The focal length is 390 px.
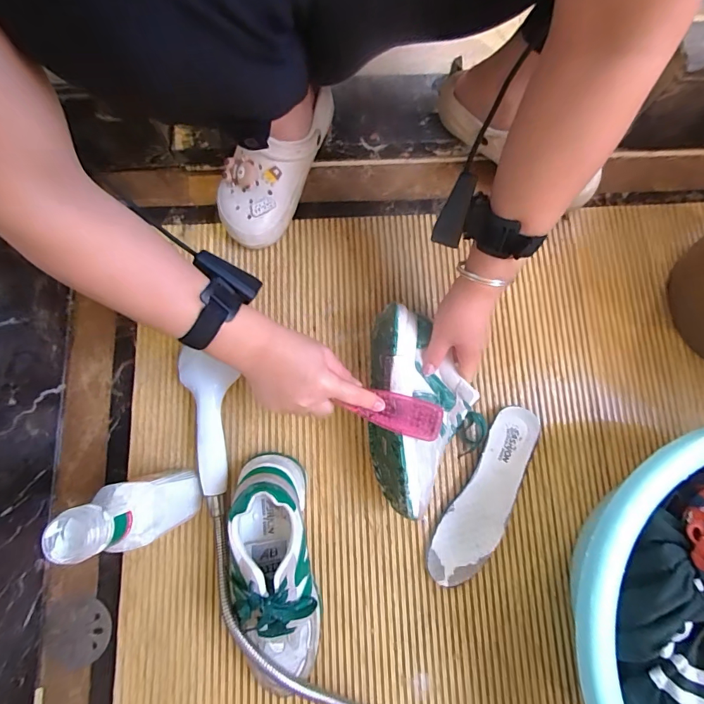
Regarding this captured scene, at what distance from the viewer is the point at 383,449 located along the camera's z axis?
456 mm

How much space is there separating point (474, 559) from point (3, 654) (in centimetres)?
52.0

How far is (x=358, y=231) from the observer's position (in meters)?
0.562

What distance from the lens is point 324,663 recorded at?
44.7cm

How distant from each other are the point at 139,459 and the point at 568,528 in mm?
546

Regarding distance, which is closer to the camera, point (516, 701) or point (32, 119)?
point (32, 119)

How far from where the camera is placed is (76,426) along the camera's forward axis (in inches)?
20.37

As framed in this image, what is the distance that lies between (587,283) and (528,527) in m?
0.341

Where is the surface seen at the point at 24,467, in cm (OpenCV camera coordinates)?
(-38.0, 13.4, 45.0)

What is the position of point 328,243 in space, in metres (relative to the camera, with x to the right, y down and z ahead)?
(-0.033, -0.156, 0.557)

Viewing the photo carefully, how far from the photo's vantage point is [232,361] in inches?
15.06

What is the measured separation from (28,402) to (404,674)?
546 mm

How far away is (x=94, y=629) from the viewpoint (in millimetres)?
464

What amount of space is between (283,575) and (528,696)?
0.328m

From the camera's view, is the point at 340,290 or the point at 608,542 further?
the point at 340,290

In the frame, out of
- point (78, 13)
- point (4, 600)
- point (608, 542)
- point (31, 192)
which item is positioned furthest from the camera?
point (4, 600)

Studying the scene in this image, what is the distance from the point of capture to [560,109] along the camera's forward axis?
277 mm

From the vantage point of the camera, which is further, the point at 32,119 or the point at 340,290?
the point at 340,290

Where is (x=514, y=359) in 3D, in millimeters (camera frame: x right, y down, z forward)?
(221, 10, 529)

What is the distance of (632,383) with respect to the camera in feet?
1.709

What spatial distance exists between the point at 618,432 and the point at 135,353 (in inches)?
25.49

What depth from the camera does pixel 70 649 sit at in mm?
458

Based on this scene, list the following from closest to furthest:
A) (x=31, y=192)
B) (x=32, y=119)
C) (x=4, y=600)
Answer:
(x=32, y=119)
(x=31, y=192)
(x=4, y=600)
